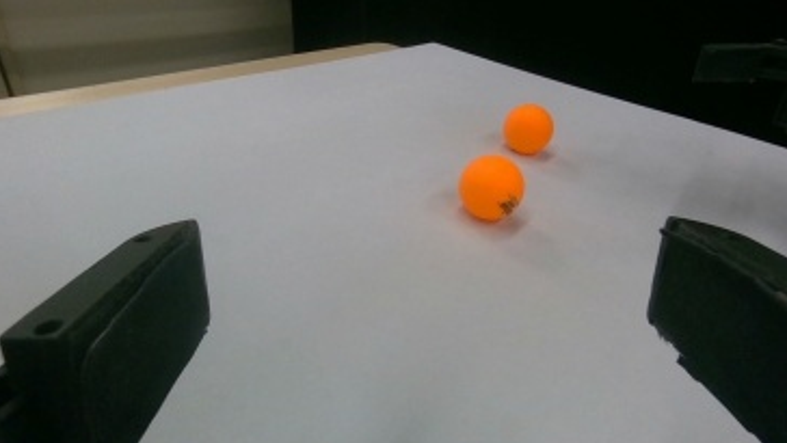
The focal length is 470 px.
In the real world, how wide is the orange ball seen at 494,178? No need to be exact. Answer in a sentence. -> The real-world width of the orange ball seen at 494,178 is close to 4 cm.
